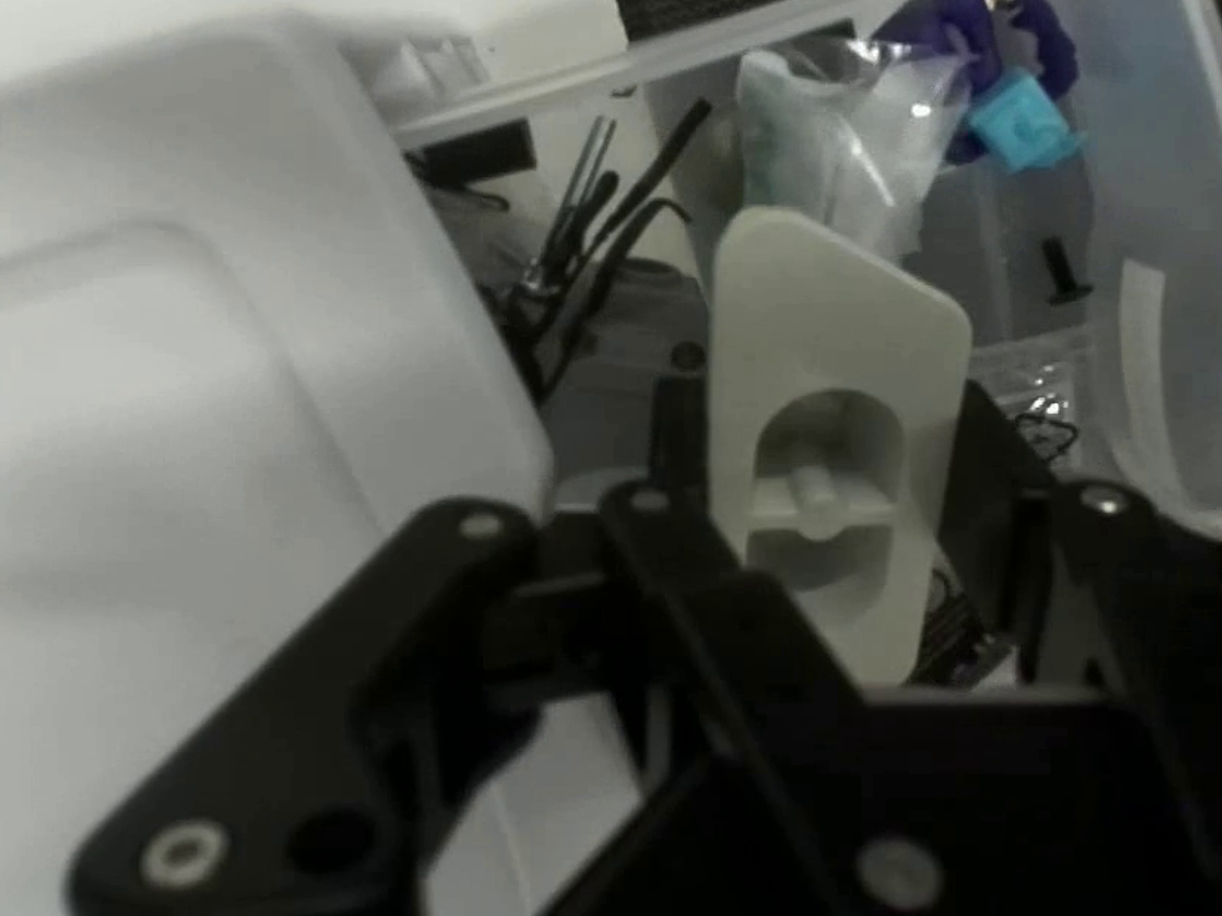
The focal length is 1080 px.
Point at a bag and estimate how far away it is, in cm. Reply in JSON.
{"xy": [857, 147], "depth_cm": 16.8}
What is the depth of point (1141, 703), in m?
0.087
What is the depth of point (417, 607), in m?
0.104
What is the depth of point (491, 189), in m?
0.175
